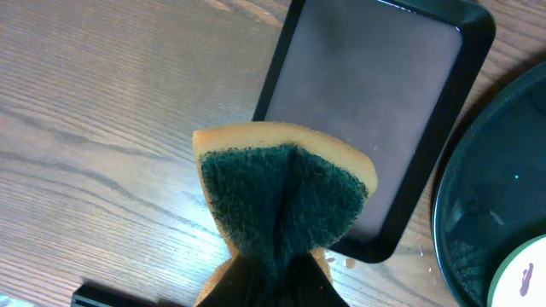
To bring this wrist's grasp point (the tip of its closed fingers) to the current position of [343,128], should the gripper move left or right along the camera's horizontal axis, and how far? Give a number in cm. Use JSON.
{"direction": "right", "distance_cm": 7.7}

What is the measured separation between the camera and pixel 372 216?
0.323 metres

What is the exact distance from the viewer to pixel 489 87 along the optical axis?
0.293m

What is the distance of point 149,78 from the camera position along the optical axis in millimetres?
318

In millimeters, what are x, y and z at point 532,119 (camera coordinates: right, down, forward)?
(274, -36, 292)

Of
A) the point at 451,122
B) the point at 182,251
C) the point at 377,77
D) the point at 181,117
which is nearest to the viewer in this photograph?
the point at 451,122

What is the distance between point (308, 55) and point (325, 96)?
0.156 ft

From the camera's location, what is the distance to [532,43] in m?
0.283

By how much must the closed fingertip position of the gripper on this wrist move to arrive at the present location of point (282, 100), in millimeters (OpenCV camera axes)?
(9, -93, 213)

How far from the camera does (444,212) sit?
0.310 metres

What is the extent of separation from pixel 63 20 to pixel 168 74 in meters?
0.136

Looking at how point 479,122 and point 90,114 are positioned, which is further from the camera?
point 90,114

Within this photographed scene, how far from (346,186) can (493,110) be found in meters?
0.299

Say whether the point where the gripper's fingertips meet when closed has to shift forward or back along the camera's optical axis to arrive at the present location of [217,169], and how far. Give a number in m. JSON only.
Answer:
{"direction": "back", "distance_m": 0.018}

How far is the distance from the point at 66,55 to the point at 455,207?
48.2 cm

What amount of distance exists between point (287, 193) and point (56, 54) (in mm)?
377

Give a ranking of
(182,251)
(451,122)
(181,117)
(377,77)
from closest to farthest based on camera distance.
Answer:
1. (451,122)
2. (377,77)
3. (181,117)
4. (182,251)

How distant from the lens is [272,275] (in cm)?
7.5

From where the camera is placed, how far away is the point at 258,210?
78 millimetres

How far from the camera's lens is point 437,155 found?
0.276 meters

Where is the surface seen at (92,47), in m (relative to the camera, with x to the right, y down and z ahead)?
(-0.211, -0.123, 0.317)

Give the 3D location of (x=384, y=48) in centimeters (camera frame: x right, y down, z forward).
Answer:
(11.6, -11.2, 29.2)

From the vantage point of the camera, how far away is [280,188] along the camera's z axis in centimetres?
8.0

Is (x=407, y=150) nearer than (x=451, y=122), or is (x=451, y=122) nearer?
(x=451, y=122)

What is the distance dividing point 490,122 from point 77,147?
1.564 feet

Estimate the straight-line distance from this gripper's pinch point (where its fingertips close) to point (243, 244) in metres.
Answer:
0.022
